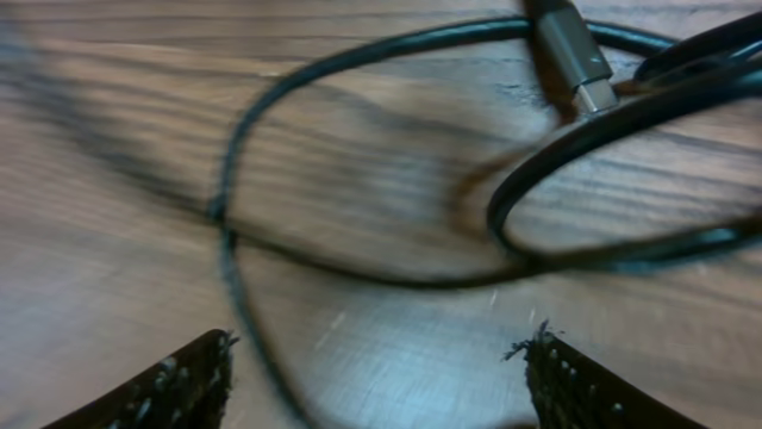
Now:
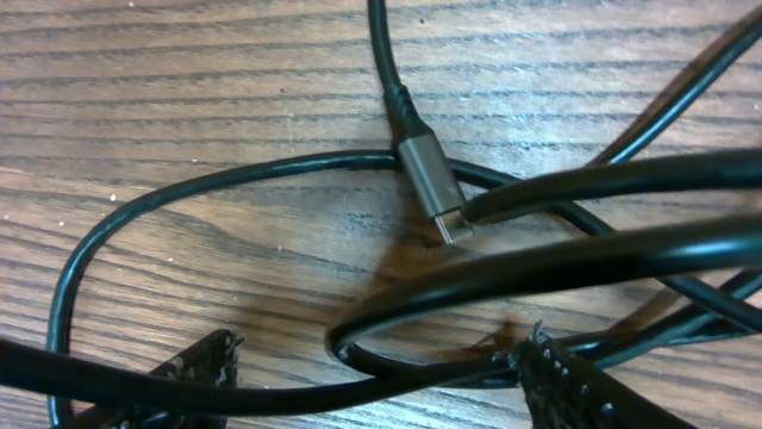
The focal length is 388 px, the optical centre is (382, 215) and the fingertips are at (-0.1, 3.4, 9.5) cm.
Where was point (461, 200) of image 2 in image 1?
[605, 69]
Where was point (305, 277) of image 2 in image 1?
[452, 146]
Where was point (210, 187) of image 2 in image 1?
[362, 60]
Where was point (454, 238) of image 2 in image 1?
[598, 107]
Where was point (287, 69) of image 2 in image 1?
out of view
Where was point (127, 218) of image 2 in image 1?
[286, 92]
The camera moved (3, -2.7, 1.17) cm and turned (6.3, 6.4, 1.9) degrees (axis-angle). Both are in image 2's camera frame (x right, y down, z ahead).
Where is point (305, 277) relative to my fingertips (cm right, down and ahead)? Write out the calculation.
Match in image 1: (452, 146)
Lens distortion: small
Without the rotation = (452, 146) rotated by (-6.3, -6.4, -1.9) degrees = (406, 188)
Disparity in x = 406 - 305 = 101 px
Pixels from centre = 406 - 382 = 24 px
Depth = (focal length * move right - pixels from centre * move ahead) / disparity = (388 * 3 - 24 * 1.17) / 101 = (1164 - 28.08) / 101 = 1135.92 / 101 = 11.2 cm
Right of the camera = (x - centre x) * depth / focal length = (305 - 382) * 11.2 / 388 = -2.2 cm
Down from the camera = (y - centre y) * depth / focal length = (277 - 215) * 11.2 / 388 = 1.8 cm
Offset = (right, down, depth) - fingertips = (-2.2, 1.8, 11.2) - (-0.1, 3.4, 9.5) = (-2.1, -1.6, 1.7) cm
Between the fingers? no
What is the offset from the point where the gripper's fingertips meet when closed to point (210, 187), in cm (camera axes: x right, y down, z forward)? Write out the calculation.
Match in image 1: (362, 60)
Lens distortion: small
Without the rotation = (362, 60) rotated by (-6.3, -6.4, -1.9) degrees = (315, 107)
Disparity in x = 315 - 210 = 105 px
Pixels from centre = 315 - 382 = -67 px
Depth = (focal length * move right - pixels from centre * move ahead) / disparity = (388 * 3 - (-67) * 1.17) / 105 = (1164 - (-78.39)) / 105 = 1242.39 / 105 = 11.8 cm
Right of the camera = (x - centre x) * depth / focal length = (210 - 382) * 11.8 / 388 = -5.2 cm
Down from the camera = (y - centre y) * depth / focal length = (187 - 215) * 11.8 / 388 = -0.9 cm
Offset = (right, down, depth) - fingertips = (-5.2, -0.9, 11.8) - (-0.1, 3.4, 9.5) = (-5.1, -4.3, 2.3) cm
Between the fingers? no
